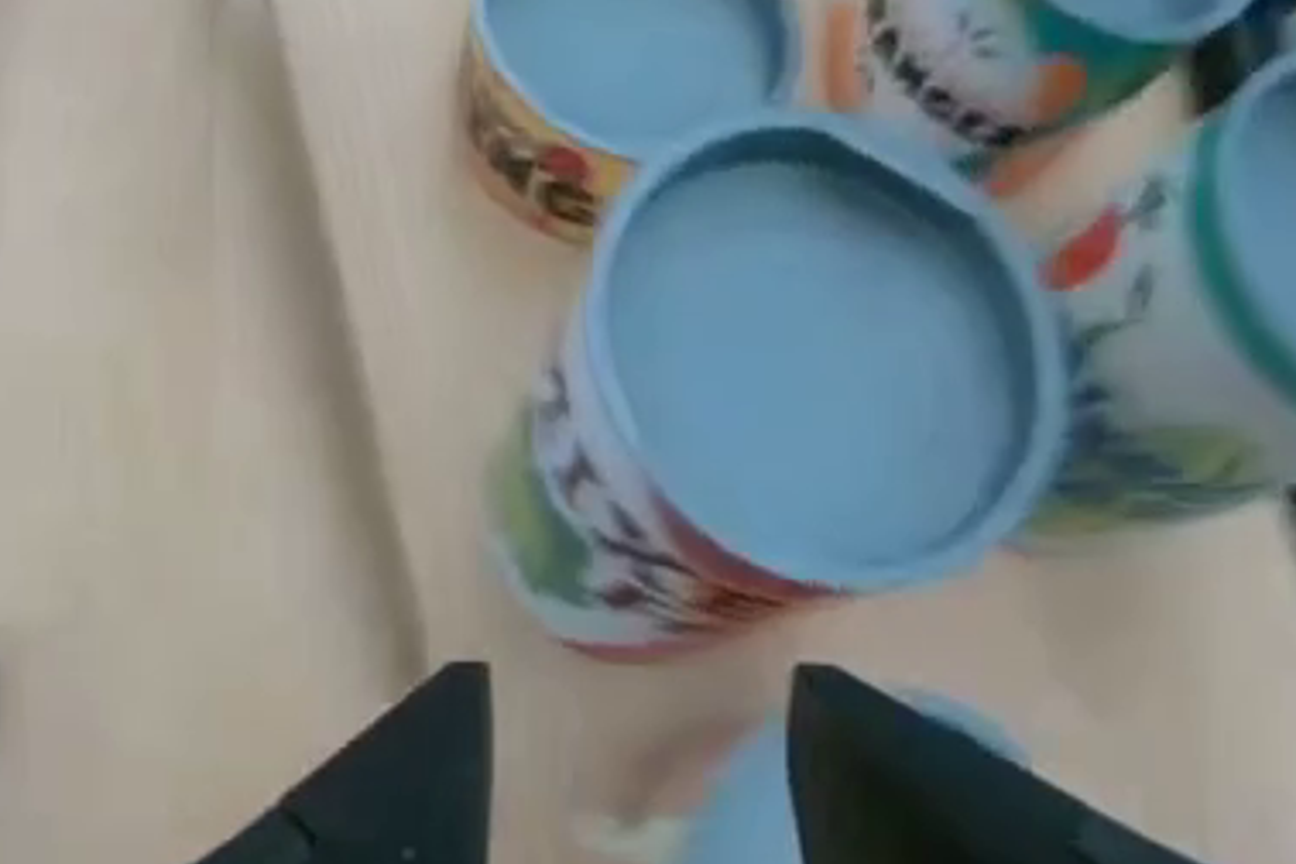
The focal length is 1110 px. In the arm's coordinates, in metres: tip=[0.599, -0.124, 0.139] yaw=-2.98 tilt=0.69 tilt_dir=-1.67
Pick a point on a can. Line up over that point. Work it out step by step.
Can: pixel (632, 22)
Where the gripper would land: (444, 795)
Error right in the image: about 0.020 m
Error up in the image: about 0.134 m
Image right, in the arm's axes = (cos(yaw), sin(yaw)) = (cos(-2.98), sin(-2.98)) = (-0.987, -0.161)
Image up, in the arm's axes = (-sin(yaw), cos(yaw)) = (0.161, -0.987)
Move = error right * image right + error up * image up = 0.020 * (-0.987, -0.161) + 0.134 * (0.161, -0.987) = (0.002, -0.135) m
New position = tip + move = (0.599, -0.124) + (0.002, -0.135) = (0.601, -0.259) m
Length of the move = sqrt(0.002^2 + (-0.135)^2) = 0.135 m
Lined up before moving (within 0.02 m)? 0.135 >= 0.02, so no
